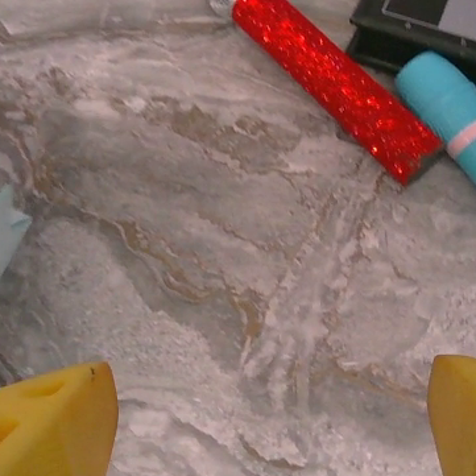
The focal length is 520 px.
To line the blue roll near (433, 87) up with the gripper, the robot's other arm would have to move it in this image to the left.
With respect to the red glittery tube near (380, 123), the fingertips show up on the left side of the frame.
